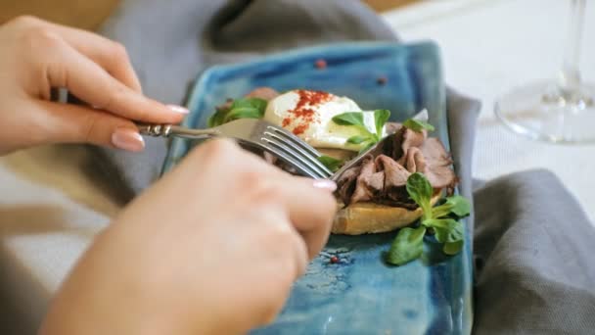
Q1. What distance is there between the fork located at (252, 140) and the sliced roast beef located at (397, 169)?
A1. About 0.082 metres apart.

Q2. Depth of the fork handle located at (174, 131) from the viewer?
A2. That's 0.587 metres.

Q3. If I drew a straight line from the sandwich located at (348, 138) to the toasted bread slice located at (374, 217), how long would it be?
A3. ~0.061 metres

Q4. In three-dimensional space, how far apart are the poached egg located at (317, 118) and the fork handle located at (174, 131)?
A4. I'd say 0.090 metres.

